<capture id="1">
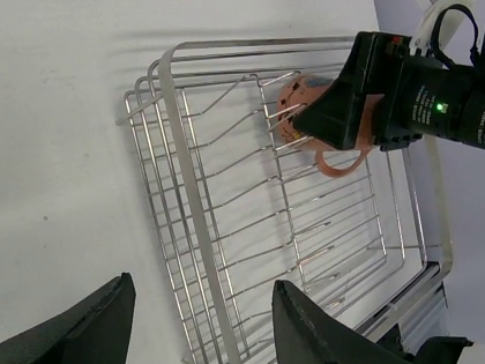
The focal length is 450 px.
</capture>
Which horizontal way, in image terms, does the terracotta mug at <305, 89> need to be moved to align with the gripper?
left
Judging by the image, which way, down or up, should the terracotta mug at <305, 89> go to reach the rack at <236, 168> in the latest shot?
down
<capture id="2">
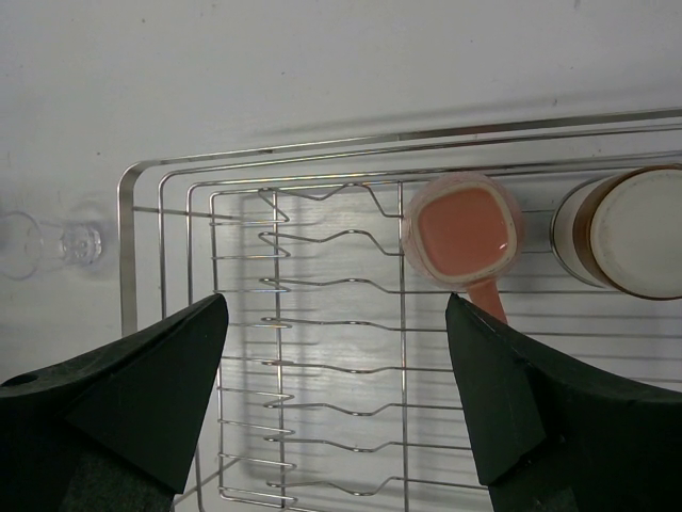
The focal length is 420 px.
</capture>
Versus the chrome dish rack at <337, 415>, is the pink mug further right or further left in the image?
right
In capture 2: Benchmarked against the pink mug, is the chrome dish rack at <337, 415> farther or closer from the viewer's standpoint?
farther
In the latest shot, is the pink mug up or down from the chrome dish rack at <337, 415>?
up
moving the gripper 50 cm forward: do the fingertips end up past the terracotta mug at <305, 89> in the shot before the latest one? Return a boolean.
true
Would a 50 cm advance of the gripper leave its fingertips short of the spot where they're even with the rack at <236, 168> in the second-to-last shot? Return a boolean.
false
